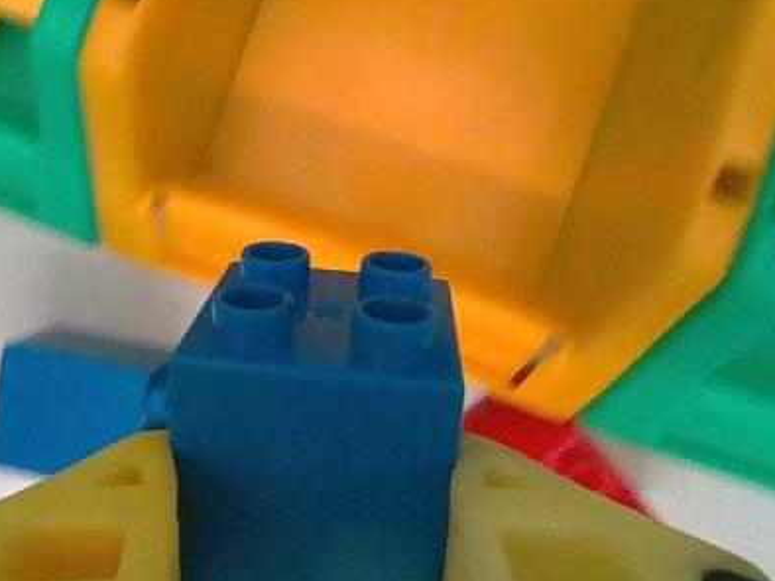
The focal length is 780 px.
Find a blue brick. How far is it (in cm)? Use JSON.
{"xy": [317, 388], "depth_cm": 8.2}
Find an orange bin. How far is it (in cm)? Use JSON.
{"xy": [524, 83], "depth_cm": 20.9}
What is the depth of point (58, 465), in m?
0.192
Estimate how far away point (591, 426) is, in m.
0.178
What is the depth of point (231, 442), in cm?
8.5
